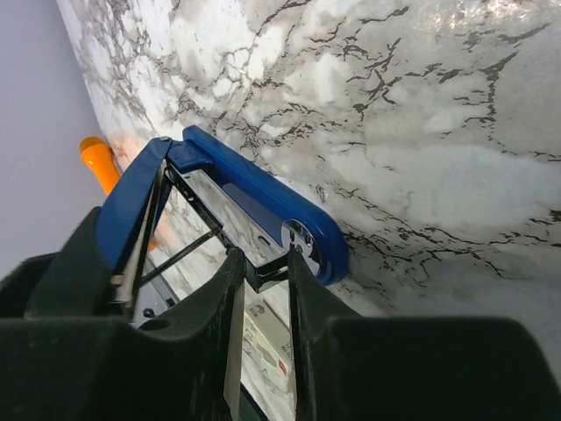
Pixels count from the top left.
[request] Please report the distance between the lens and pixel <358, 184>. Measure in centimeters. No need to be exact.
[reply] 12 cm
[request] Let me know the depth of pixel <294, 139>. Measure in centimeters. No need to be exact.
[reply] 15 cm
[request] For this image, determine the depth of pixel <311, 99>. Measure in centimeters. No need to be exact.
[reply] 13 cm
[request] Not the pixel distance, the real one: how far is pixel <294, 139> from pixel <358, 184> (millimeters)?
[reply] 38 mm
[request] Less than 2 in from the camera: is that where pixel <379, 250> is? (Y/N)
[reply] N
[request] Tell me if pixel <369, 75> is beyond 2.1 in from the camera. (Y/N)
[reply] Y
